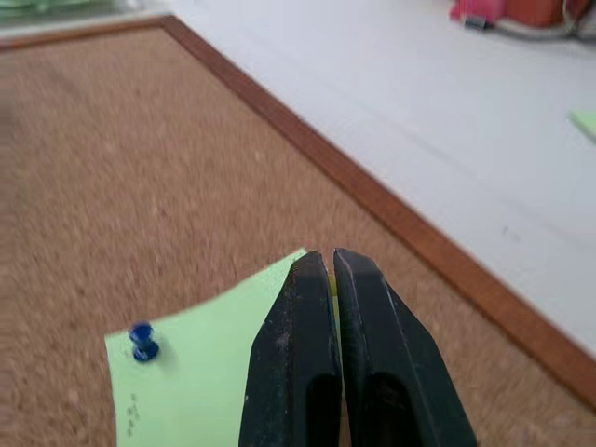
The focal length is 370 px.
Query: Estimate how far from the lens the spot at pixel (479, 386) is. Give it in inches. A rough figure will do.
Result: approximately 5 inches
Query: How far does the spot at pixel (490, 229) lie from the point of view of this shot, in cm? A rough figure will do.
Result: approximately 18 centimeters
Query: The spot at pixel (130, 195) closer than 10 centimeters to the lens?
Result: no
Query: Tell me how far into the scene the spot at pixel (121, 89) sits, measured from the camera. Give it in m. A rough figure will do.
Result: approximately 0.22 meters
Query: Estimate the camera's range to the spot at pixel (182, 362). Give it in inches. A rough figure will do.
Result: approximately 4 inches
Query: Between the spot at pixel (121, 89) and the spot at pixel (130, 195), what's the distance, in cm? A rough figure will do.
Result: approximately 10 centimeters
